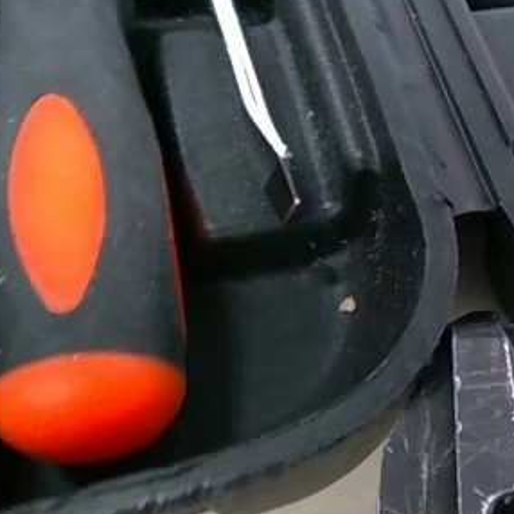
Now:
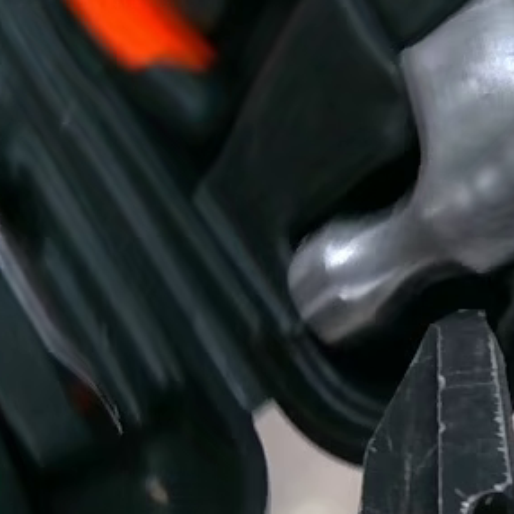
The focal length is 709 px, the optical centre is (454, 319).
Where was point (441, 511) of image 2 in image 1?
on the gripper
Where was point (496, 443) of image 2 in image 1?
on the gripper
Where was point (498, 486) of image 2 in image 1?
on the gripper
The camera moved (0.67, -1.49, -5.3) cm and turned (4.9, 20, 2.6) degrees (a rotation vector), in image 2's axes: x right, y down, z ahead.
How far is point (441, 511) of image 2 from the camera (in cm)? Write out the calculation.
Match in image 1: it moves with the camera, so can't triangulate
Estimated depth ≈ 6.3 cm
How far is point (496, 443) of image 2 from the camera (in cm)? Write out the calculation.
Match in image 1: it moves with the camera, so can't triangulate
Estimated depth ≈ 7.0 cm
